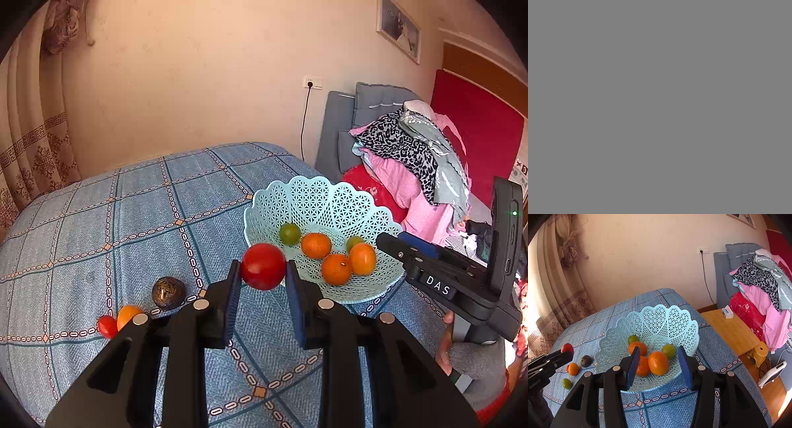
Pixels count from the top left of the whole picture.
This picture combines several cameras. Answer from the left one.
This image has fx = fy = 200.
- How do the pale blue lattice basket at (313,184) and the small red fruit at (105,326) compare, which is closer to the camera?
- The small red fruit
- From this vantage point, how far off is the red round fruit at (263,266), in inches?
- Around 4.4 in
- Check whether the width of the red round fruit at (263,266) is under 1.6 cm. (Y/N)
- N
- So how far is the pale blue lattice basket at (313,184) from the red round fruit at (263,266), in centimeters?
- Around 24.0 cm
